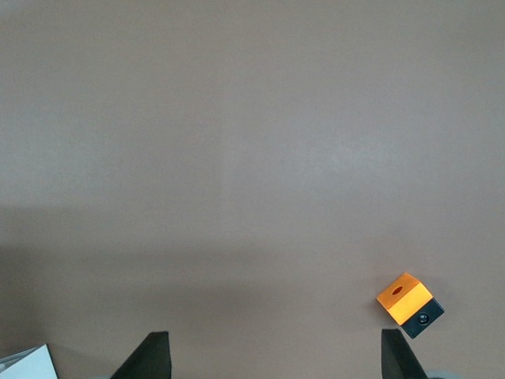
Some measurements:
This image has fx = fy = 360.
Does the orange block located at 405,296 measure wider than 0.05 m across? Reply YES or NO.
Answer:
YES
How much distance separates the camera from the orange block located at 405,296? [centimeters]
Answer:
~57.0 cm
